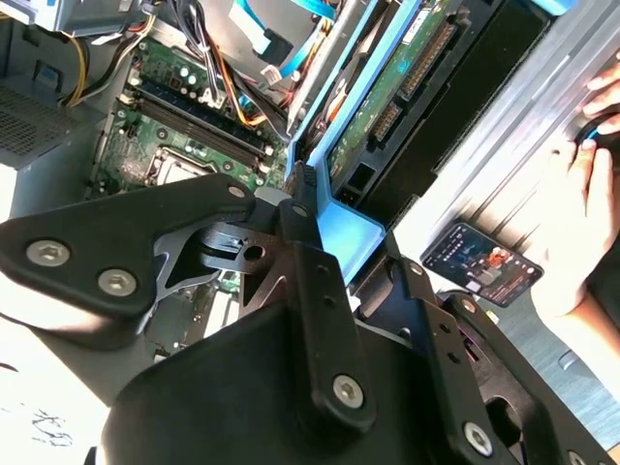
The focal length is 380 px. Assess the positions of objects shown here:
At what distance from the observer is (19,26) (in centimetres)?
35.4

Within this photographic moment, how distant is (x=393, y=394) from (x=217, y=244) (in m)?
0.058

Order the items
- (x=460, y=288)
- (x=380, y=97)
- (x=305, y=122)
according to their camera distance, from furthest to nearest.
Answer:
1. (x=460, y=288)
2. (x=305, y=122)
3. (x=380, y=97)

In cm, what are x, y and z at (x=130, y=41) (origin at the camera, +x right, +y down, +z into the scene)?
(-16.3, -17.3, 34.6)

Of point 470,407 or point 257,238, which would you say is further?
point 257,238

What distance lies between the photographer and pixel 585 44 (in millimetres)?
380

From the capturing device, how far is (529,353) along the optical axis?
179.3 cm

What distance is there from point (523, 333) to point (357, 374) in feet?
6.469

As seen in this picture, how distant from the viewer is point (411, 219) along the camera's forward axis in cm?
47.4

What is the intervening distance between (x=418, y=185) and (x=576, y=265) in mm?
471

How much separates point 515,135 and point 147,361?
0.459m

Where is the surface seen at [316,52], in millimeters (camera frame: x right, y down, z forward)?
(6, -142, 305)

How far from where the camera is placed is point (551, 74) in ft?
1.291

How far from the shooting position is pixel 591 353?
0.626 metres

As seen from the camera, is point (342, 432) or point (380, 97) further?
point (380, 97)

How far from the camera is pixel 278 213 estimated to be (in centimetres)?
11.2

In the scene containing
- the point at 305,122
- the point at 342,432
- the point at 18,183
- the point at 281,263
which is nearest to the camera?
the point at 342,432

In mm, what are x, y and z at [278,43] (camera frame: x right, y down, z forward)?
(-15, -92, 187)

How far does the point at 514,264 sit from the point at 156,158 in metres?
0.461

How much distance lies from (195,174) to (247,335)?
1.223ft

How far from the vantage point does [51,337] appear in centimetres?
6.3

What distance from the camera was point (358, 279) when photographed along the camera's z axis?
5.40 inches

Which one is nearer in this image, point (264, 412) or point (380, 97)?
point (264, 412)
